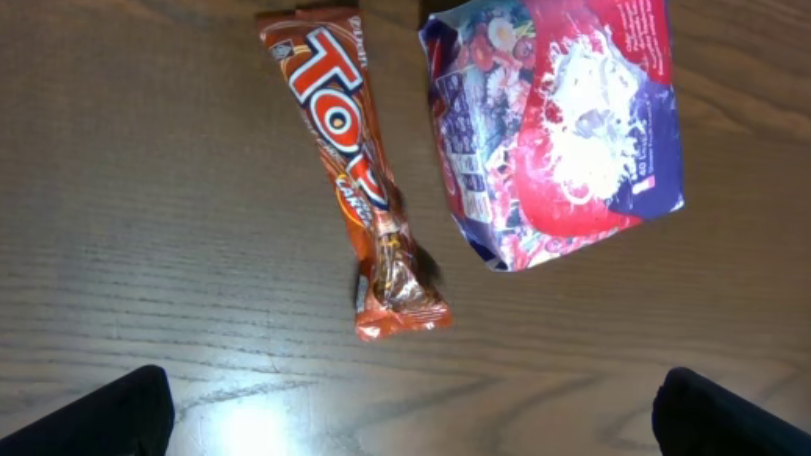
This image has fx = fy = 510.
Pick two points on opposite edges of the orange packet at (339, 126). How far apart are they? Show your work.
Real span: about 16.9 cm
Opposite edges: (305, 12), (402, 330)
Span in the image = sqrt((402 - 305)^2 + (330 - 12)^2) = 332 px
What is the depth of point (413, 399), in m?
0.308
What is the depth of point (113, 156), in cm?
23.8
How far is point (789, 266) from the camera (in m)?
0.386
